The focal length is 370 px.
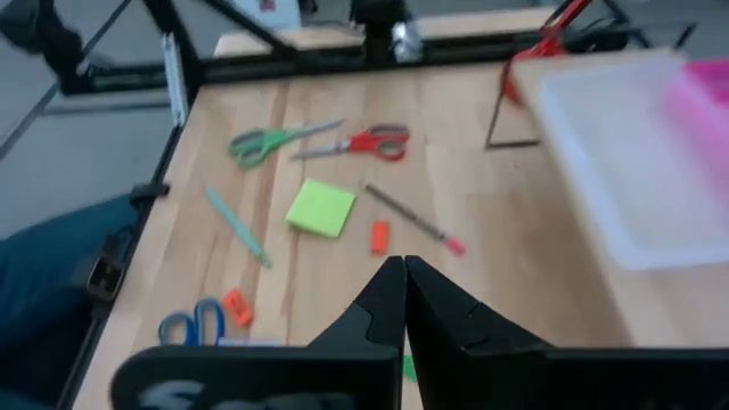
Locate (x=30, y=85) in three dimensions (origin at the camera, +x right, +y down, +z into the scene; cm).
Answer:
(-209.6, -75.3, 228.4)

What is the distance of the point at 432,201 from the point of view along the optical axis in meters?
0.517

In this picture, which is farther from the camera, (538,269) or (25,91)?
(25,91)

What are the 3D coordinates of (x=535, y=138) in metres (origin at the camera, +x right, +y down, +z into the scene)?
(0.265, -0.106, 0.570)

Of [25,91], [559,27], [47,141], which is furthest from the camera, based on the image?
[25,91]

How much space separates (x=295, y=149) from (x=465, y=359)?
569mm

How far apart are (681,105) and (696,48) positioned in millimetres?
2146

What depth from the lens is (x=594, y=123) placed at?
0.356 metres

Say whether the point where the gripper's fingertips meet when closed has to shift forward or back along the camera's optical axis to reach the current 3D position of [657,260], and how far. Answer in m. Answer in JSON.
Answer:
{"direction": "forward", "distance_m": 0.153}

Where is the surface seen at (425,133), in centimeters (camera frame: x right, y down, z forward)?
(9.7, -11.7, 59.5)

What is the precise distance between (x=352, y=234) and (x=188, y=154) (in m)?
0.327

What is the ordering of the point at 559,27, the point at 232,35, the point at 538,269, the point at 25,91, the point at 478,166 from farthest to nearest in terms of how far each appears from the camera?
the point at 25,91, the point at 232,35, the point at 559,27, the point at 478,166, the point at 538,269

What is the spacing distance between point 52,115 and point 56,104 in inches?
3.67

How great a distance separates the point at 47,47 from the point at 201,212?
45.1cm

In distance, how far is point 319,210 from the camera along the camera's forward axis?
0.508 m

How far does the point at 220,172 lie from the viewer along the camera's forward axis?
58.2 centimetres

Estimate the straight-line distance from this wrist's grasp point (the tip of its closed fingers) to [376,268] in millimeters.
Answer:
360

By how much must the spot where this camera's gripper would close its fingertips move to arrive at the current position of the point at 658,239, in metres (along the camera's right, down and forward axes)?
(0.209, 0.006, 0.163)

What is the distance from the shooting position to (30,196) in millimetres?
1746

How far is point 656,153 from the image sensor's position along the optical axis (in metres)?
0.333

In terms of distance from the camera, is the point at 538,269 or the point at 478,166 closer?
the point at 538,269

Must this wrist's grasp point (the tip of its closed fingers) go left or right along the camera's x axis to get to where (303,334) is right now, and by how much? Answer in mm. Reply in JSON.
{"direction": "left", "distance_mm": 82}

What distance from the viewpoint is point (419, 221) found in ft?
1.621

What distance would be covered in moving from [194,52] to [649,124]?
706 millimetres

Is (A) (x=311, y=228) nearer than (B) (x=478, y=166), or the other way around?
(A) (x=311, y=228)

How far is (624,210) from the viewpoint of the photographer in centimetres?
29.8

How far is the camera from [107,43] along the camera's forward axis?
8.318ft
